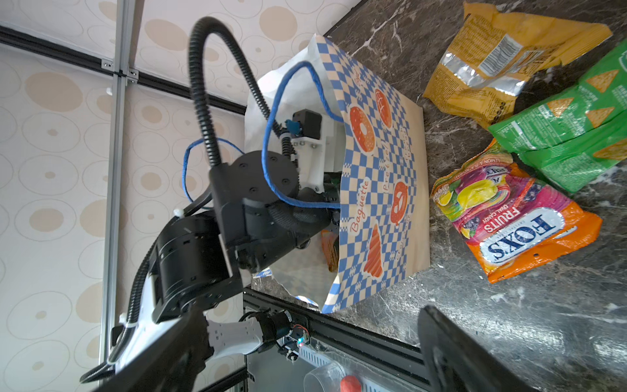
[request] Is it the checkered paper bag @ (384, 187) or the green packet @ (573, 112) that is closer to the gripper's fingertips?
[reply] checkered paper bag
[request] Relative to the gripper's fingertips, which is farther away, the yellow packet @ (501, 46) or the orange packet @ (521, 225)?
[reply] yellow packet
